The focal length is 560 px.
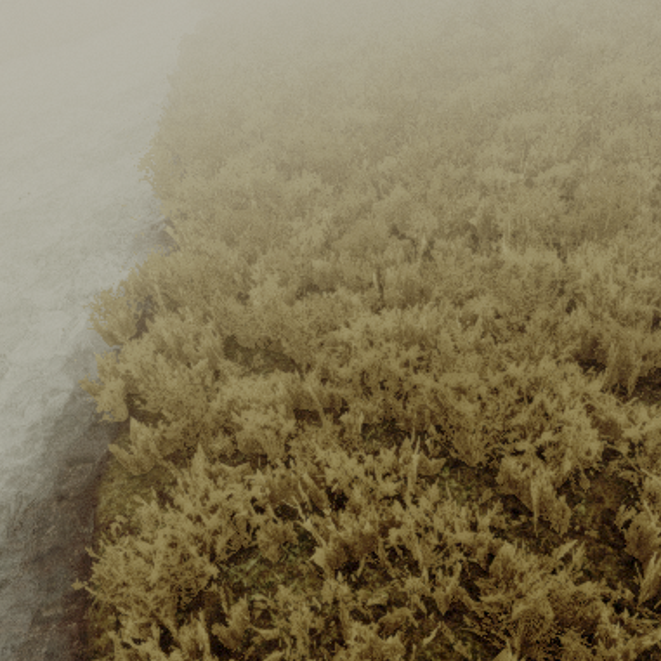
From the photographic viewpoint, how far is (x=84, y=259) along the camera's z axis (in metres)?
7.89

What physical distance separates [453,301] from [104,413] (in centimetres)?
320

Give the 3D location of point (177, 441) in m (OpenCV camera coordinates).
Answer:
(-1.14, 0.84, 3.97)

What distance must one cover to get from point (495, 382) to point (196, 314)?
9.00 ft

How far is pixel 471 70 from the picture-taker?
1062cm

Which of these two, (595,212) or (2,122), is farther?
(2,122)

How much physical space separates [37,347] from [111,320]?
4.06 ft

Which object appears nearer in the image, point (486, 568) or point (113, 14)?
point (486, 568)

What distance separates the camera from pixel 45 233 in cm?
904

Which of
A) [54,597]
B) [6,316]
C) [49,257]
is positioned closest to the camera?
[54,597]

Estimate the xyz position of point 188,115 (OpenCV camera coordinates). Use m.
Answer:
(-2.86, -4.14, 11.36)

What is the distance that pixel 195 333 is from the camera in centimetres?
510

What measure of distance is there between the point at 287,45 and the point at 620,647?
17.5m

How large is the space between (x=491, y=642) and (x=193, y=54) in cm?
1742

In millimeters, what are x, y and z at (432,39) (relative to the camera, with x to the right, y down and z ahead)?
(2086, -6044, 12882)

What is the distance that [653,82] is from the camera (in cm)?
793

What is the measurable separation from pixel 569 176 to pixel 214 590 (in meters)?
5.64

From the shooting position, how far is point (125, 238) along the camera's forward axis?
8.13 m

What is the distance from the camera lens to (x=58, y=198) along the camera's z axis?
34.2 ft

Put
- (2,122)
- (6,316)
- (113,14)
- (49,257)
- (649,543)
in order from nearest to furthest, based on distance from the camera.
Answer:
(649,543)
(6,316)
(49,257)
(2,122)
(113,14)

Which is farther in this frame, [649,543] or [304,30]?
[304,30]

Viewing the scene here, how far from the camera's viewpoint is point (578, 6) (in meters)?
13.3

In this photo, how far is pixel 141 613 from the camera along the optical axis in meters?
2.90
